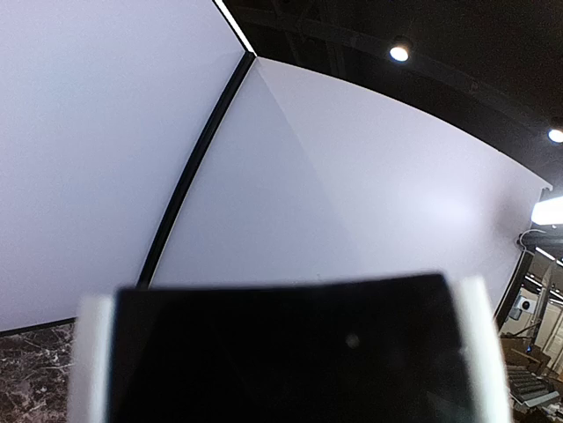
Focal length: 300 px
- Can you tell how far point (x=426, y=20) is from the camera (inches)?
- Close to 75.9 inches.
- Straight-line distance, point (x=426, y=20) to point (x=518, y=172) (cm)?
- Roughly 202.9 centimetres.
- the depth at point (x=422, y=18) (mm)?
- Its depth is about 1931 millimetres.
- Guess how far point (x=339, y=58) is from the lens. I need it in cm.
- Somewhere near 301.0 centimetres.
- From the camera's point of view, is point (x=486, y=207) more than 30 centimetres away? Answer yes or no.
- yes
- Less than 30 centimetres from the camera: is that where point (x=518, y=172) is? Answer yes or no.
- no
